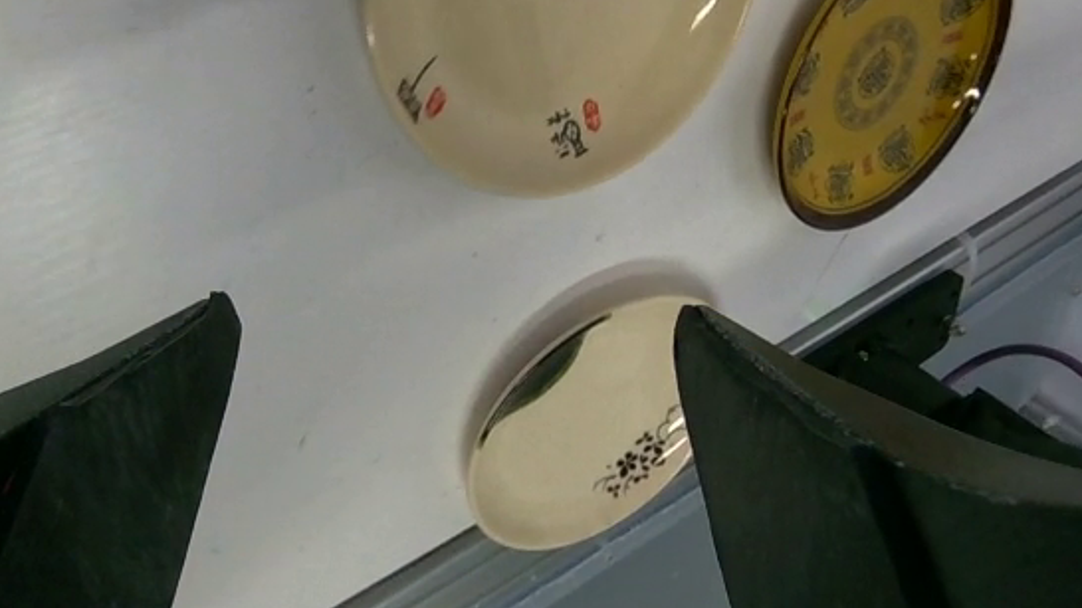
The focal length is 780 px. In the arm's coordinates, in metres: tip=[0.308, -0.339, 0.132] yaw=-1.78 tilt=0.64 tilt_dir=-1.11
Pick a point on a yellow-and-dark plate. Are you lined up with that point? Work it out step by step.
Yellow-and-dark plate: at (894, 60)
Going straight down, the gripper lands at: (276, 121)
Offset right in the picture ~ 0.292 m
Offset up in the picture ~ -0.020 m (measured in the arm's xy plane; from this camera angle, the point appears above the landing spot)
Picture right, in the arm's axes = (cos(yaw), sin(yaw)) = (cos(-1.78), sin(-1.78)) = (-0.208, -0.978)
Picture up, in the arm's axes = (-sin(yaw), cos(yaw)) = (0.978, -0.208)
Move = offset right * picture right + offset up * picture up = 0.292 * (-0.208, -0.978) + (-0.020) * (0.978, -0.208) = (-0.080, -0.281) m
Target = tip + move = (0.308, -0.339) + (-0.080, -0.281) = (0.228, -0.620) m
Length of the move = sqrt((-0.080)**2 + (-0.281)**2) = 0.292 m
Lined up (within 0.02 m)? 0.292 >= 0.02, so no
